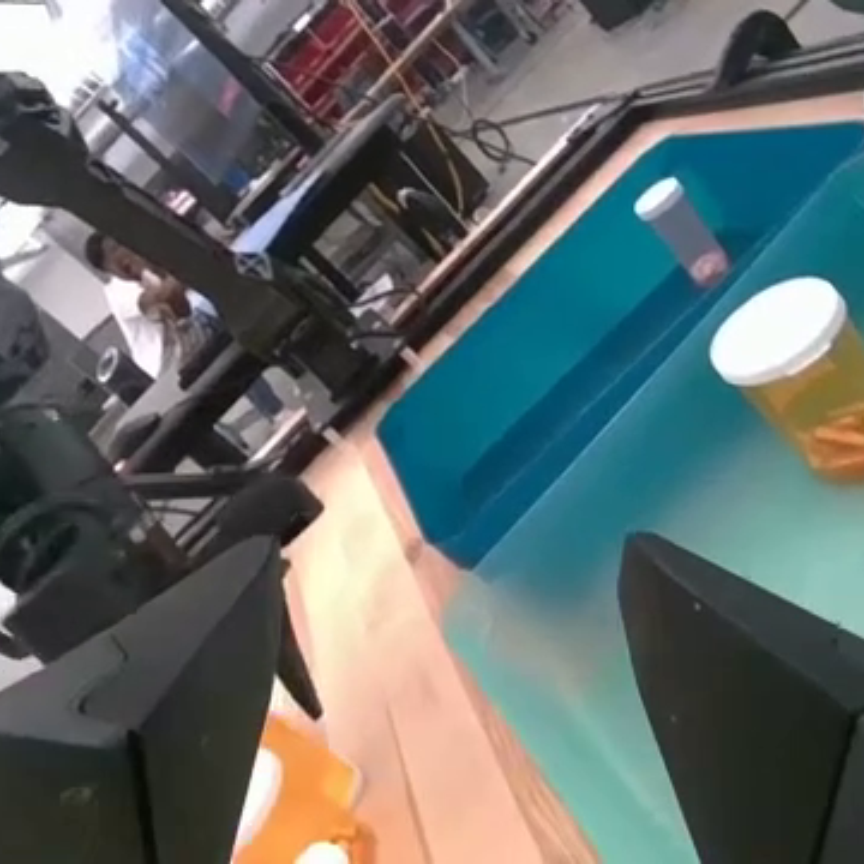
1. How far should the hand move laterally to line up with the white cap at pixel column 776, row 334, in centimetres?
Roughly 12.7 cm right for the white cap at pixel column 776, row 334.
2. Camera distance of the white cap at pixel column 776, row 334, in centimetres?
Somewhere near 26.6 cm.
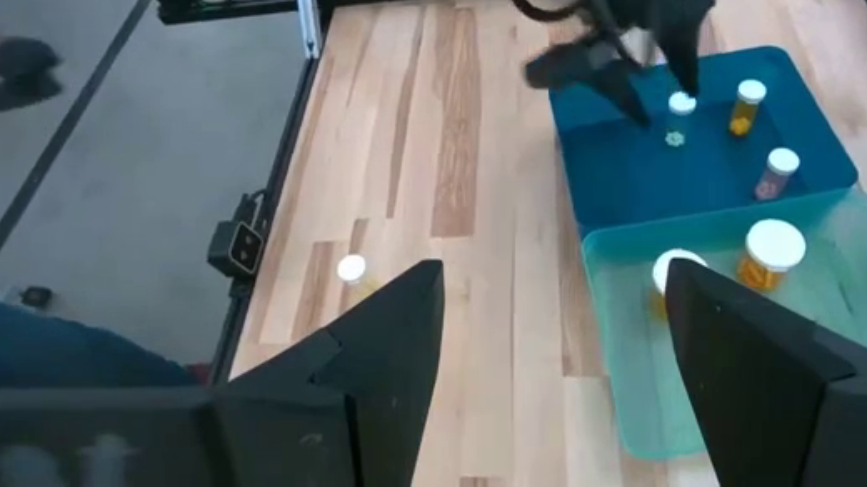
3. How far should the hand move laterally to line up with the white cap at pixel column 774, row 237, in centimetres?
Roughly 21.8 cm right for the white cap at pixel column 774, row 237.
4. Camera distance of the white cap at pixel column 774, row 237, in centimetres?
Somewhere near 45.0 cm.
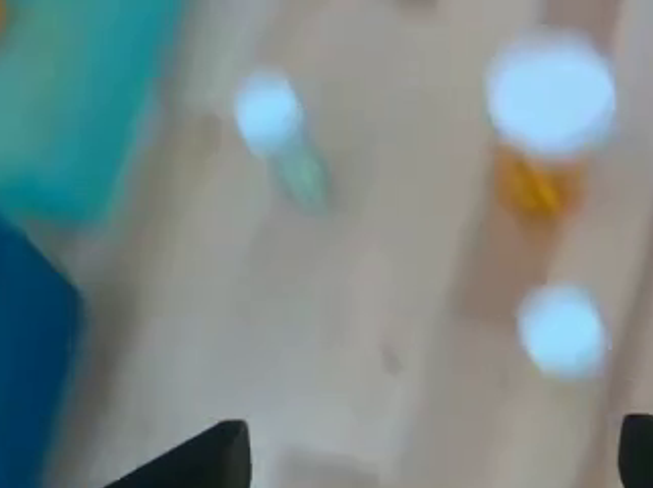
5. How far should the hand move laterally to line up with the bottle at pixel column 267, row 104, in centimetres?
Roughly 5.3 cm left for the bottle at pixel column 267, row 104.
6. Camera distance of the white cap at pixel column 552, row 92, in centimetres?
Somewhere near 24.7 cm.
